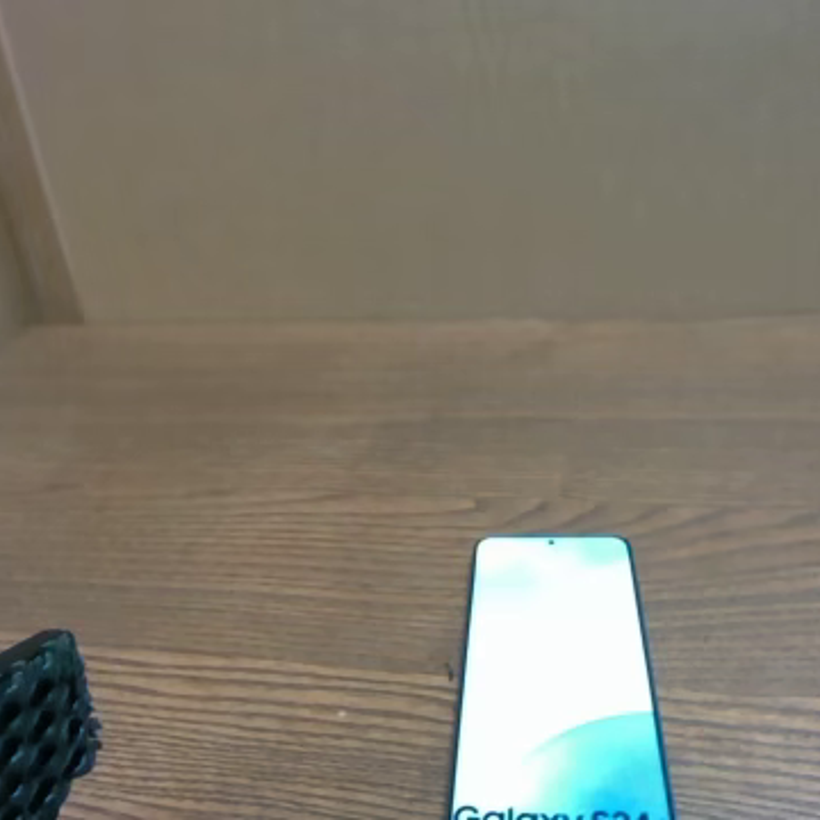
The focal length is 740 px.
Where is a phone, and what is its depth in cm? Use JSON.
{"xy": [556, 748], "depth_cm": 26.3}
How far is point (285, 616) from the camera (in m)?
0.344
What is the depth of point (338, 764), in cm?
27.5
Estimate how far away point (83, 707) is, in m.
0.091
